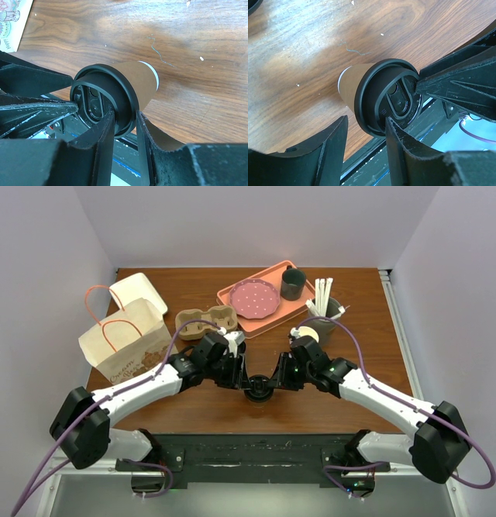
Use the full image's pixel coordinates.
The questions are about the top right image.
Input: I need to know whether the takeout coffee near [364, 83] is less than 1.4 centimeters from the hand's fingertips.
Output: no
